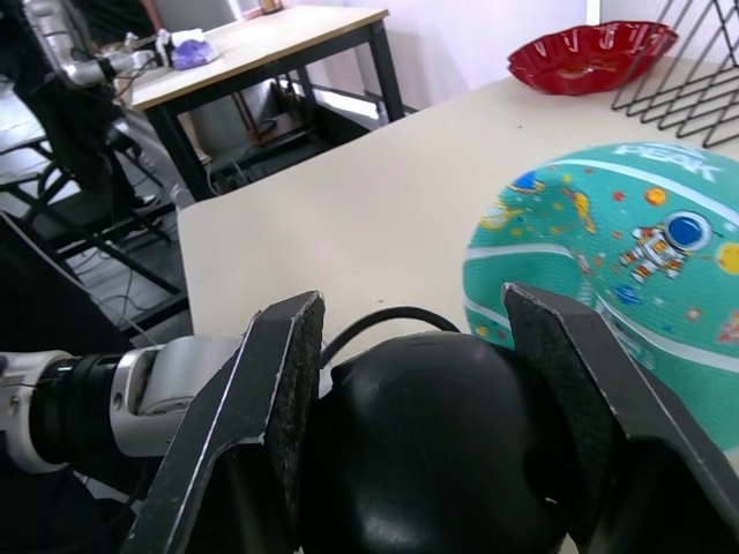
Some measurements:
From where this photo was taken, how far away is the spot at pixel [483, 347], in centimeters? 8.3 centimeters
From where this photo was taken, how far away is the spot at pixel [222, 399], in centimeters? 6.3 centimeters
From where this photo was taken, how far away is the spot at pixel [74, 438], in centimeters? 26.0 centimeters
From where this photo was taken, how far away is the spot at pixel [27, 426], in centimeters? 25.7 centimeters
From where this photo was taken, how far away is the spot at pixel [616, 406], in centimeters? 5.8 centimeters
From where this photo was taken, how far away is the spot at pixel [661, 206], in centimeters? 20.5 centimeters
